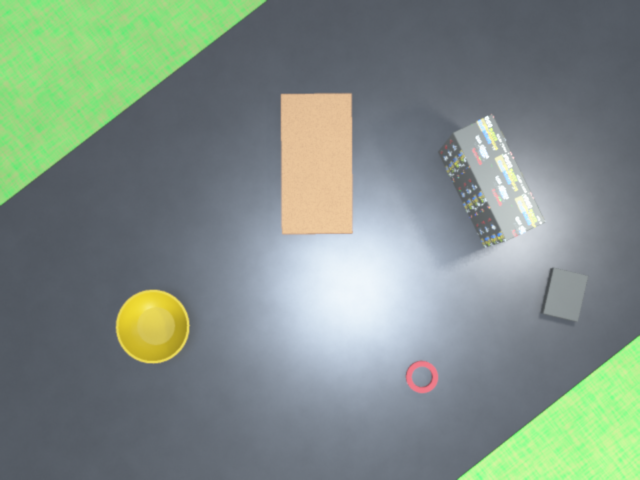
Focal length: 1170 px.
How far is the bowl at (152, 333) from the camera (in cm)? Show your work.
Actual size ~ 10.8 cm
Opposite edges: (152, 290), (152, 362)
Size in the image = 362 - 290 = 72 px
Depth = focal length * actual size / size in the image = 1170 * 10.8 / 72 = 175.5 cm
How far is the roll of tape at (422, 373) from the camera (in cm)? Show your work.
Actual size ~ 4.7 cm
Opposite edges: (422, 361), (422, 392)
Size in the image = 392 - 361 = 31 px
Depth = focal length * actual size / size in the image = 1170 * 4.7 / 31 = 177.4 cm
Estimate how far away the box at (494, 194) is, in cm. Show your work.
Actual size ~ 16.3 cm
Opposite edges: (463, 128), (515, 236)
Size in the image = sqrt((515 - 463)**2 + (236 - 128)**2) = 120 px
Depth = focal length * actual size / size in the image = 1170 * 16.3 / 120 = 158.9 cm
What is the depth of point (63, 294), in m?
1.789
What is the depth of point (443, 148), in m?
1.729
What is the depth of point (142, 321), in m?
1.782
